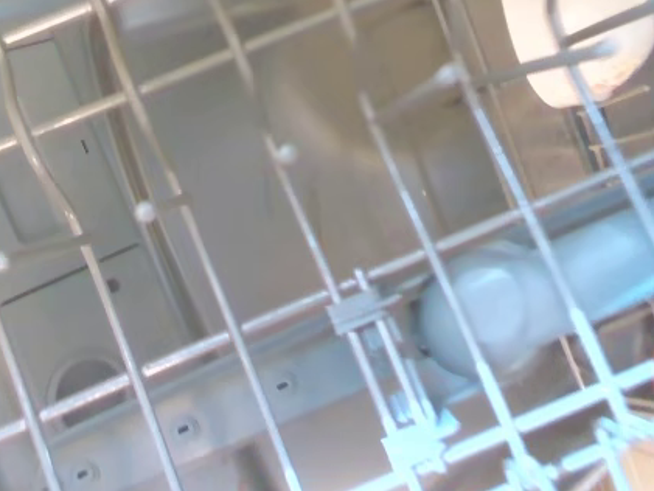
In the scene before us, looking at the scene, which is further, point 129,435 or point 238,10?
point 238,10

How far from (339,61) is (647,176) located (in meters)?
0.287

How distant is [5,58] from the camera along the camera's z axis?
11.51 inches

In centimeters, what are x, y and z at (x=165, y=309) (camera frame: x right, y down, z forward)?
(-7.7, 3.1, 44.6)

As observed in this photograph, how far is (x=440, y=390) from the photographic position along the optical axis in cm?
31.1

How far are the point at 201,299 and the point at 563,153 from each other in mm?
291

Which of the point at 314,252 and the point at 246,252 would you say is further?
the point at 246,252

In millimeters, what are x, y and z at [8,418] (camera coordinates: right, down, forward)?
(-131, 71, 386)

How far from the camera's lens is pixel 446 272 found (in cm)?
29.7

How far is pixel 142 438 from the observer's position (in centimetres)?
32.8

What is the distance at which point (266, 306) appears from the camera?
0.504 meters

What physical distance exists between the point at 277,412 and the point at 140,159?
176mm

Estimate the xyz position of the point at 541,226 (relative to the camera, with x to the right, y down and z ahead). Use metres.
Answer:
(0.068, -0.006, 0.295)

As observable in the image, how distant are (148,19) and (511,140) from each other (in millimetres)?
259

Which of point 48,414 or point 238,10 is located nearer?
point 48,414

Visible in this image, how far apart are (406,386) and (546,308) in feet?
0.168

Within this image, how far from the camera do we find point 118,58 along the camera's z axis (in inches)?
11.08

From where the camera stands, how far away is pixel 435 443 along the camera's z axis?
0.288 metres

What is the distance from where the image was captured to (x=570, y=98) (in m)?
0.562

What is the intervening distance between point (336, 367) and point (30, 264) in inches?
5.78

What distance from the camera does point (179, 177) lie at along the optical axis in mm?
480
